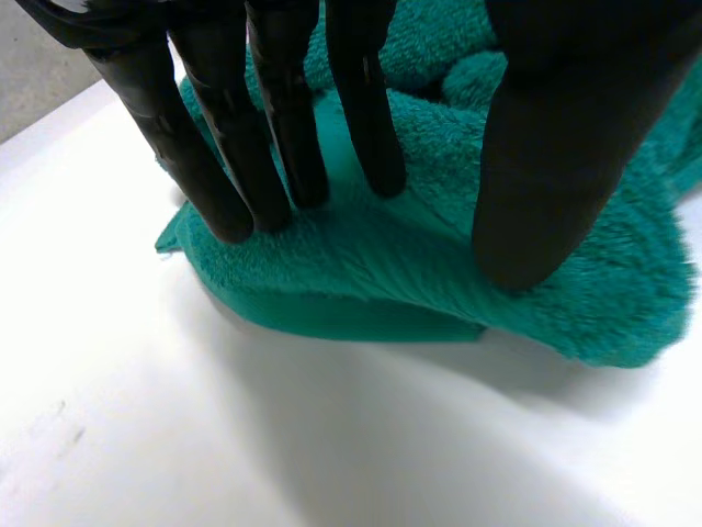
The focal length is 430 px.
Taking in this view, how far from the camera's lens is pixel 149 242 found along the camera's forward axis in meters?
0.29

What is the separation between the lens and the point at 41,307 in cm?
27.8

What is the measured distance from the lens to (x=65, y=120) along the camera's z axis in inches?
21.81

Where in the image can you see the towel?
[428, 276]

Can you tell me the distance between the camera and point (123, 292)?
268 mm

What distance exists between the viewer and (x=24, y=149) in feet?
1.69

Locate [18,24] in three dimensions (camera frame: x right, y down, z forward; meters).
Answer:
(-0.440, -0.320, 0.565)

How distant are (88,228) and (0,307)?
3.10 inches

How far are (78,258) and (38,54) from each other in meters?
0.47

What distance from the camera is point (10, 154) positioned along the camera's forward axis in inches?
20.50

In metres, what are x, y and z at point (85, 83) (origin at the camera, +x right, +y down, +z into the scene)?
(-0.398, -0.273, 0.635)

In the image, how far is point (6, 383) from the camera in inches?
9.39

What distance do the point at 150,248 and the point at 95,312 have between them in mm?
53

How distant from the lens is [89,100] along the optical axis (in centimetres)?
57.8
